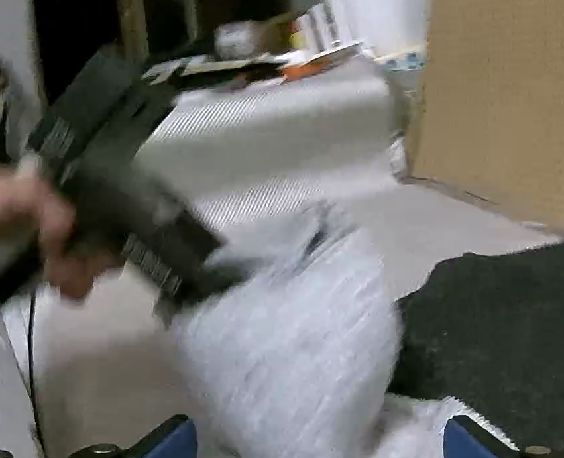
Measure how far pixel (447, 119) and pixel (183, 143) are from each other. (Unit: centimetres)
Answer: 38.3 cm.
Measure how far pixel (12, 121) and pixel (82, 322) are from each other. (Unit: centimetres)
Answer: 266.5 cm.
Measure how far pixel (517, 49) and pixel (539, 82) are from each other. (Unit: centimetres)
Answer: 5.9 cm.
What's the front-to-back distance from pixel (517, 49) to pixel (12, 121), relative to the camera? (Unit: centimetres)
Answer: 202.9 cm.
Out of pixel (539, 82) and pixel (447, 119), which is closer in?
Answer: Pixel (539, 82).
Judging by depth only, is pixel (284, 65) nearer to the viewer than pixel (82, 322)?
Answer: No.
Please report the distance between the lens and pixel (183, 143). (Unit: centimetres)
Answer: 64.0 cm.
